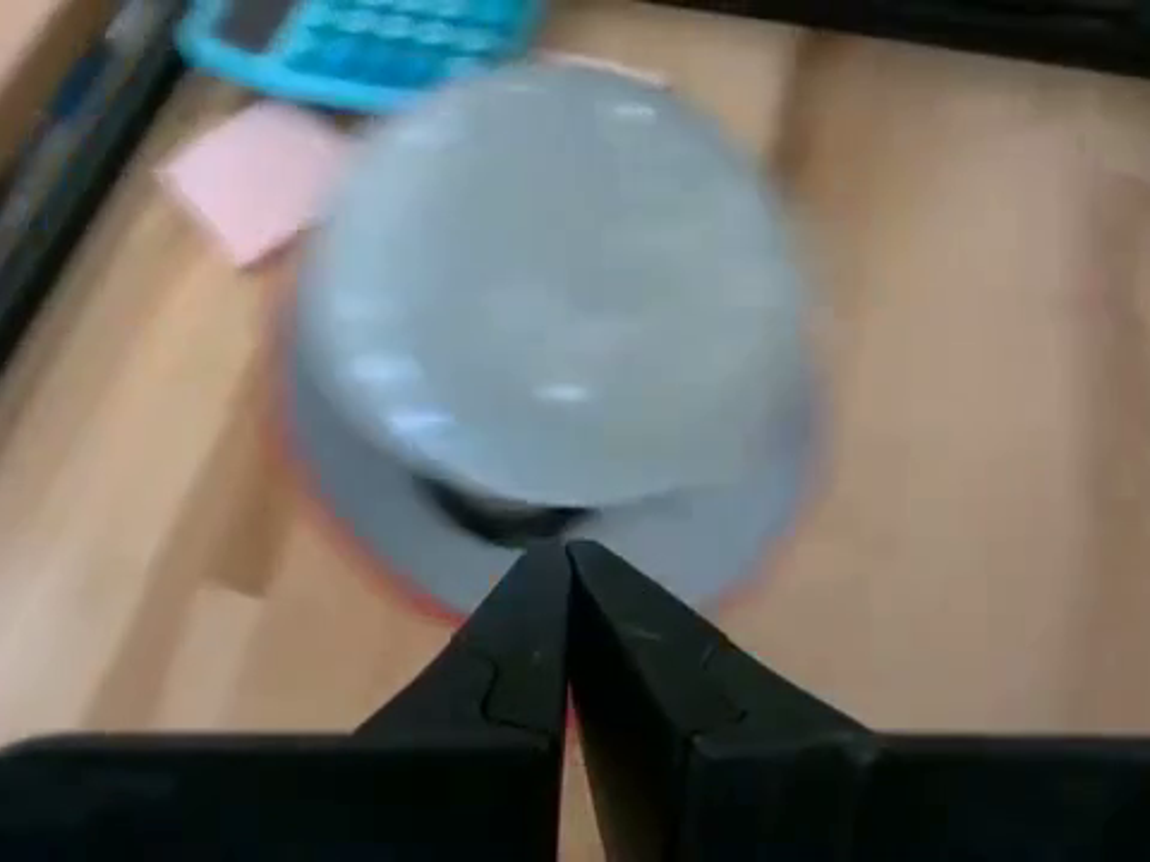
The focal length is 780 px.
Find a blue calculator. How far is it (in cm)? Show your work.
Pixel: (348, 56)
Edges: (185, 56), (506, 56)
Span in the image = 506 - 185 = 321 px
True span ≈ 15.3 cm
Depth = focal length · true span / span in the image = 780 · 15.3 / 321 = 37.2 cm
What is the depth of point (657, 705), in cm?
6.4
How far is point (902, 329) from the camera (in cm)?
31.0
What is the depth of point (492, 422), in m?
0.122
